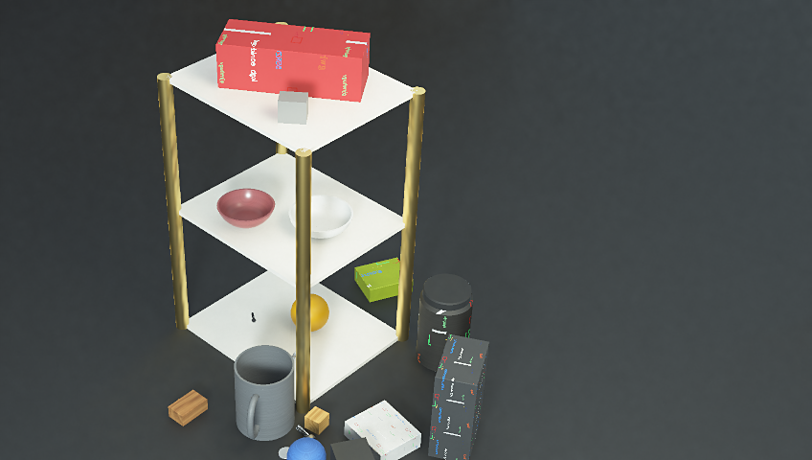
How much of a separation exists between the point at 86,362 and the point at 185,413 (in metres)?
0.215

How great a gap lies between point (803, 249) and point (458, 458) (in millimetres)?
864

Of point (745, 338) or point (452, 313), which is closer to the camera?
point (452, 313)

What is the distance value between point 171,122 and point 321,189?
0.276m

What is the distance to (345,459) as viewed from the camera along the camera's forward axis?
5.736 ft

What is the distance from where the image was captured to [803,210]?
2.400 metres

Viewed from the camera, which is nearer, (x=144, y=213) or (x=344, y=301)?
(x=344, y=301)

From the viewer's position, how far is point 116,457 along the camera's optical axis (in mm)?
1799

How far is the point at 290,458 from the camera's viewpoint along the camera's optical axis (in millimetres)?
1761

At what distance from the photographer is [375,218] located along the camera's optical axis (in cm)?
190.5

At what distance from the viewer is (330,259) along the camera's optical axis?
5.961ft

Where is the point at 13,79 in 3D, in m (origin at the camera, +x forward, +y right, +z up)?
(2.648, -0.835, 0.321)

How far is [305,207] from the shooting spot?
5.459 feet

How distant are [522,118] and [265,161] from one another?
78.0 centimetres

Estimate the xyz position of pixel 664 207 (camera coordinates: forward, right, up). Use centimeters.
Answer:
(238.3, 49.4, 4.3)

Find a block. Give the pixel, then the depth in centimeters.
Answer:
[292,107], 166.4 centimeters

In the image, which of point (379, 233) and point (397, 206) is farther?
point (397, 206)

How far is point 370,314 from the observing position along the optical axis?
6.804 feet
